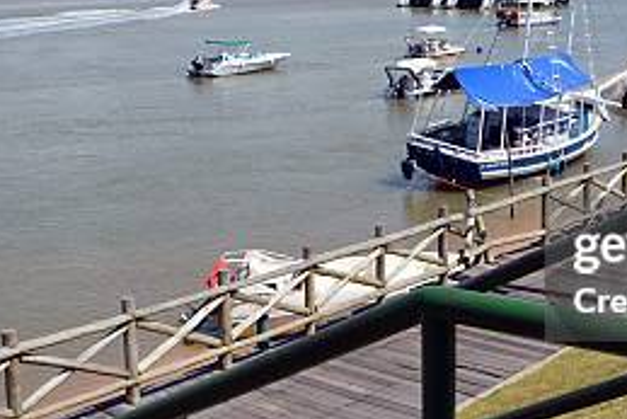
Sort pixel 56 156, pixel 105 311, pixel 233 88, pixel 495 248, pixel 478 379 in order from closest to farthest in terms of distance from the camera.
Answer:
pixel 478 379, pixel 495 248, pixel 105 311, pixel 56 156, pixel 233 88

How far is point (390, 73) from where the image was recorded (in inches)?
1944

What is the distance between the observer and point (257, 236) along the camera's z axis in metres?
26.1

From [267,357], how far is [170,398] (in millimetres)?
489

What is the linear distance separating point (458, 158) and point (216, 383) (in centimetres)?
2688

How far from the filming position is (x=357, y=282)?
48.4 ft

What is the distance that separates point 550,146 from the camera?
3040 cm

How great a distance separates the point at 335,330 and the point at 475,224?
15.7 metres

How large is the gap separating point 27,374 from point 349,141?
22537mm

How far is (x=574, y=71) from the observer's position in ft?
106

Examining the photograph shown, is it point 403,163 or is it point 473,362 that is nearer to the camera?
point 473,362

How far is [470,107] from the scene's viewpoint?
102 feet

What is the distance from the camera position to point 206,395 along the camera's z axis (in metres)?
2.58

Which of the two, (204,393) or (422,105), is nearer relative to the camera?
(204,393)

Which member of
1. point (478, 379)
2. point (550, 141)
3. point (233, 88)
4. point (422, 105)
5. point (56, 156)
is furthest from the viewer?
point (233, 88)

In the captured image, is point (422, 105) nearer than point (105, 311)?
No

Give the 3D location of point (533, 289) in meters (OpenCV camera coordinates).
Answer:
(0.48, 0.17, 2.32)

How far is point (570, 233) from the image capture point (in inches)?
104

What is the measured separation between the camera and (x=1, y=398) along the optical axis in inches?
678

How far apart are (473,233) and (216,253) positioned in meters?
8.22

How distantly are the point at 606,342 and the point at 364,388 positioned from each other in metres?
10.5

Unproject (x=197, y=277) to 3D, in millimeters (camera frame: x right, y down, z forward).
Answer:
(-2372, 1373, 22851)

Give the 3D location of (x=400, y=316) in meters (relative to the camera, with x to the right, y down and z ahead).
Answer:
(0.15, 0.18, 1.88)
